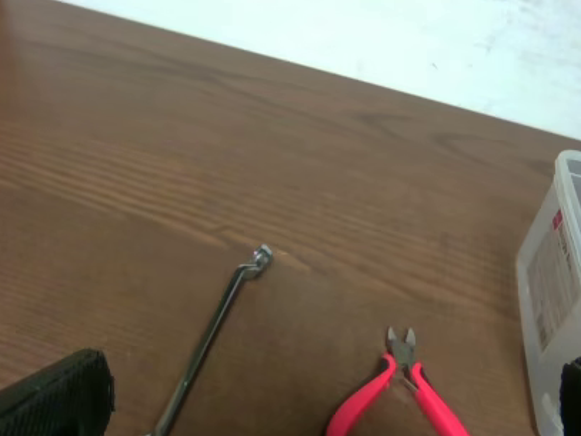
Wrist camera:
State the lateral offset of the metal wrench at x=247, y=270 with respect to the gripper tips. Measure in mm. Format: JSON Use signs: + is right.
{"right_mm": -61}
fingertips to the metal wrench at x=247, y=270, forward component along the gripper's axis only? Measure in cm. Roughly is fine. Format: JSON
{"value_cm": 19}
